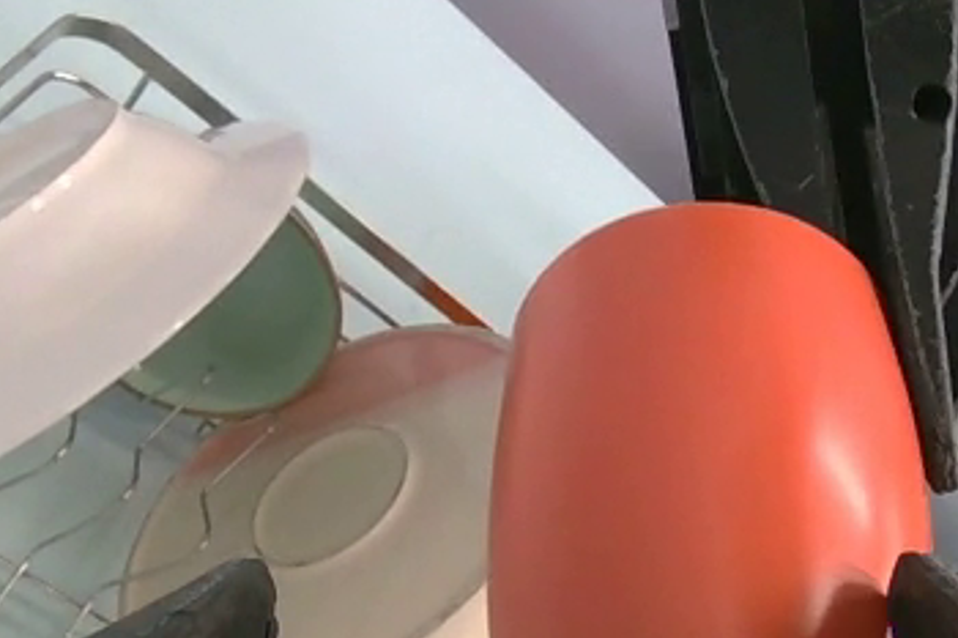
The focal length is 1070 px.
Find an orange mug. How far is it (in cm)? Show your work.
Location: (710, 499)
Edge pixels: (491, 547), (929, 547)
Size in the image = 929 - 491 = 438 px
True size ~ 7.0 cm
Distance = focal length * true size / size in the image = 1070 * 7.0 / 438 = 17.1 cm
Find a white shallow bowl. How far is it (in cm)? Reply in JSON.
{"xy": [28, 275], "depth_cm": 31.9}
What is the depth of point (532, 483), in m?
0.17
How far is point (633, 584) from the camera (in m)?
0.15
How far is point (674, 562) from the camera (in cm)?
15.4
